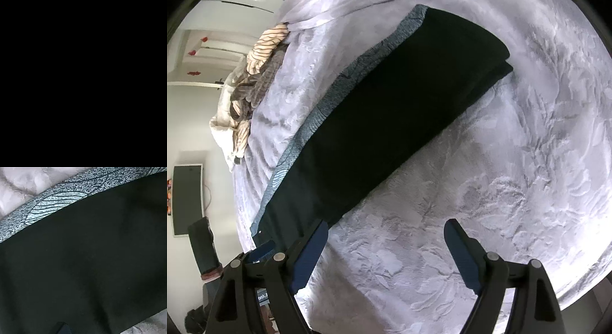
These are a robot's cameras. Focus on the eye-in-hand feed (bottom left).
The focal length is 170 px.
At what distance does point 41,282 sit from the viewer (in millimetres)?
189

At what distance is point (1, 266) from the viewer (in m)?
0.216

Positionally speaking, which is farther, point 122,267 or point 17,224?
point 17,224

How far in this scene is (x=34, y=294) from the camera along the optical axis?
7.48 inches

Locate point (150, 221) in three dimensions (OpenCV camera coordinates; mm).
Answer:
(64, -30, 159)

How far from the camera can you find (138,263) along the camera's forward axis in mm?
156

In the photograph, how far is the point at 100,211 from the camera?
179 millimetres

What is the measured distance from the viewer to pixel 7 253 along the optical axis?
8.47 inches

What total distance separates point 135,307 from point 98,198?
0.119 metres

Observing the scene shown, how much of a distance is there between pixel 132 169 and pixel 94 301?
0.145 m

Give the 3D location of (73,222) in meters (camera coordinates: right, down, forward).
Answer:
(-0.012, -0.030, 0.187)

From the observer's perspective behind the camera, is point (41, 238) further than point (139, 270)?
Yes

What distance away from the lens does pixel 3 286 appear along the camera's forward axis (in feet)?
0.690

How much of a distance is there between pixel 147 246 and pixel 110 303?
6.5 cm

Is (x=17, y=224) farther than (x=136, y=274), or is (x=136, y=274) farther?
(x=17, y=224)

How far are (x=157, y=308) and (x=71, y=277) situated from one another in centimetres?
9.1

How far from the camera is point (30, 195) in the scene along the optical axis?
0.219 meters

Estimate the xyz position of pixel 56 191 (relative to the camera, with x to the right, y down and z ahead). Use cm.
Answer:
(-3.5, -6.9, 19.8)

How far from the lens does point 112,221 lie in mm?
172

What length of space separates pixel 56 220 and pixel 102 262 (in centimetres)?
7.5

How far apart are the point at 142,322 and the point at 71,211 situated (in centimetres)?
13.8
